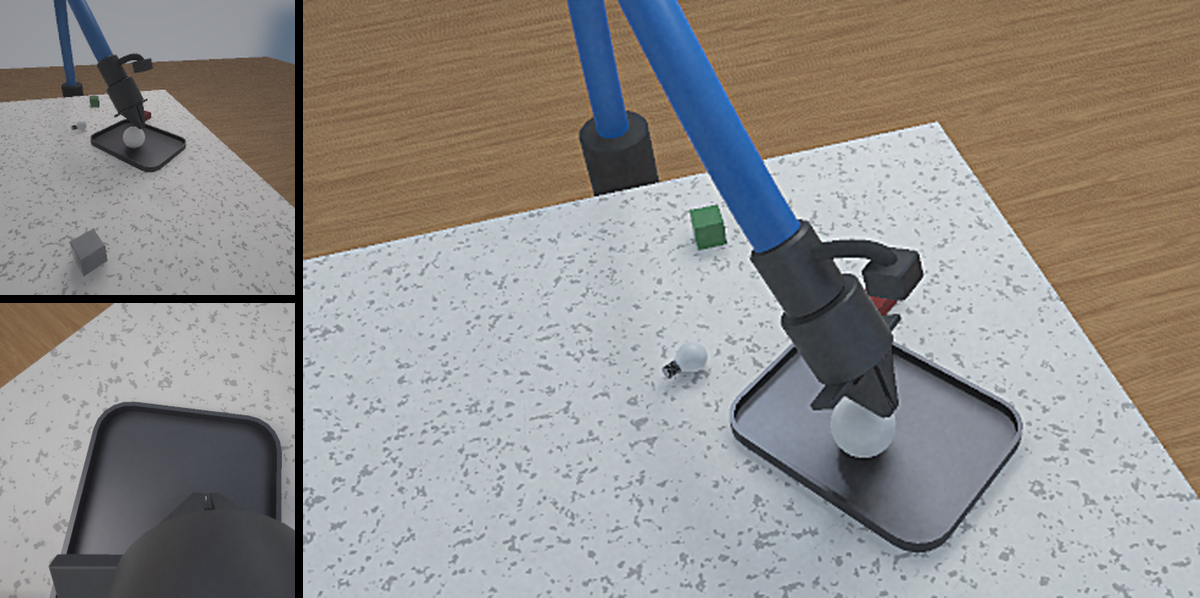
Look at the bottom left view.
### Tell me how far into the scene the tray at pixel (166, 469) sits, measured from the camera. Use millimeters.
197 mm.

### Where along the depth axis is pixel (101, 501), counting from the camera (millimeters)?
200 mm.

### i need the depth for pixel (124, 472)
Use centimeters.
20.4 cm.

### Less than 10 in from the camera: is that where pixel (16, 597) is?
Yes.

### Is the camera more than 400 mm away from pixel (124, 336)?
No.

